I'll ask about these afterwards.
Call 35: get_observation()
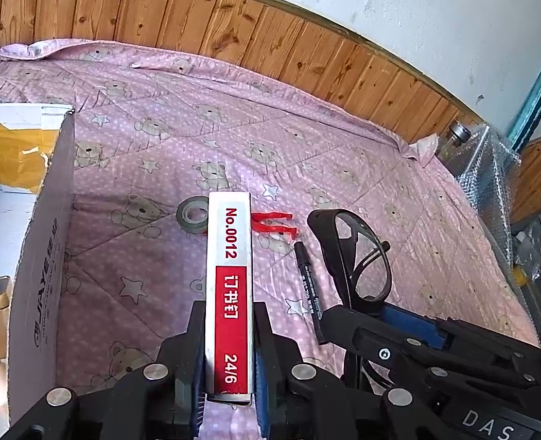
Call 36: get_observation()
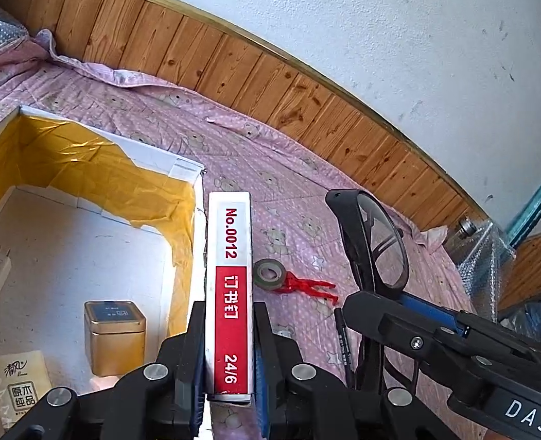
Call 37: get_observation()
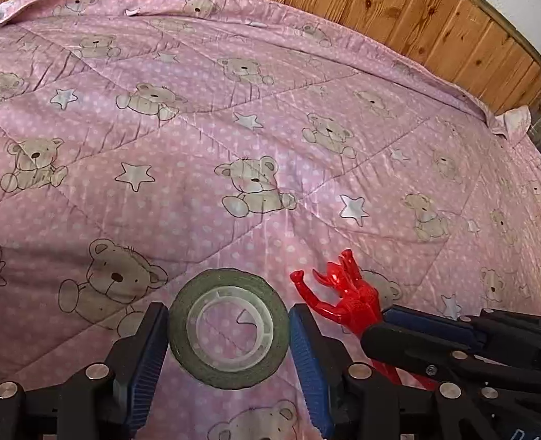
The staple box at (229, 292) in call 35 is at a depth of 9.6 centimeters.
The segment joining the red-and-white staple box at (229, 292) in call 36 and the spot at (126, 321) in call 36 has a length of 17.6 centimeters.
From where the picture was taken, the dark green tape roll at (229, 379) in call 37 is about 10.8 centimeters away.
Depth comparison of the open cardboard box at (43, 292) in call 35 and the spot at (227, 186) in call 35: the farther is the spot at (227, 186) in call 35.
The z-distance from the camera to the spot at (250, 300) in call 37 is 12.2 centimeters.
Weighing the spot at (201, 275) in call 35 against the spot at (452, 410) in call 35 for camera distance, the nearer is the spot at (452, 410) in call 35.
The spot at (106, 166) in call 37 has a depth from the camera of 21.3 centimeters.
